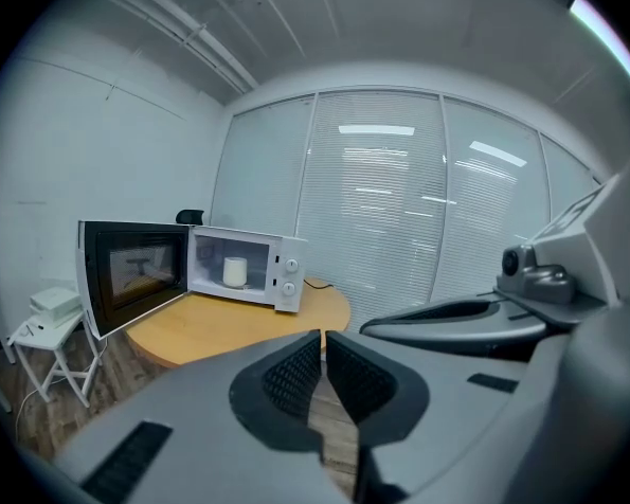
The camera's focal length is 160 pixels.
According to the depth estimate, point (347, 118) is 43.5 inches from the camera.
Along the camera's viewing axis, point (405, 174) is 38.9 inches out.
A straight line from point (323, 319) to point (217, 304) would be 14.9 inches long.
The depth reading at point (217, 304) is 19.9 inches.
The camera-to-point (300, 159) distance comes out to 50.0 inches.
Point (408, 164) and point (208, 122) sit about 93.3 inches from each other.
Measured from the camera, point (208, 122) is 59.2 inches away.
